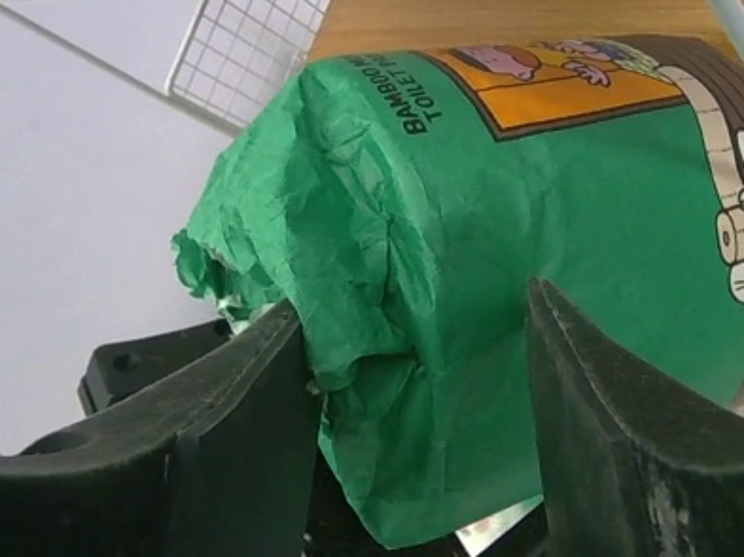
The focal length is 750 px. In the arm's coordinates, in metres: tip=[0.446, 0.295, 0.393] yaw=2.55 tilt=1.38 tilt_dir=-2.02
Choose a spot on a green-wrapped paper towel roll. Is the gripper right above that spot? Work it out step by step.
Green-wrapped paper towel roll: at (400, 192)
Spot straight below the gripper: (423, 299)
Error right in the image ≈ 0.014 m, after correcting for the viewing angle (in raw pixels, the point is left of the landing spot)
Error up in the image ≈ 0.009 m
Image right, in the arm's axes = (cos(yaw), sin(yaw)) = (cos(2.55), sin(2.55)) = (-0.830, 0.558)
Image up, in the arm's axes = (-sin(yaw), cos(yaw)) = (-0.558, -0.830)
Move = error right · image right + error up · image up = 0.014 · (-0.830, 0.558) + 0.009 · (-0.558, -0.830) = (-0.017, 0.000) m
New position = tip + move = (0.446, 0.295) + (-0.017, 0.000) = (0.429, 0.295) m
Distance to move = √((-0.017)² + 0.000²) = 0.017 m
Lined up (within 0.02 m)? 0.017 < 0.02, so yes
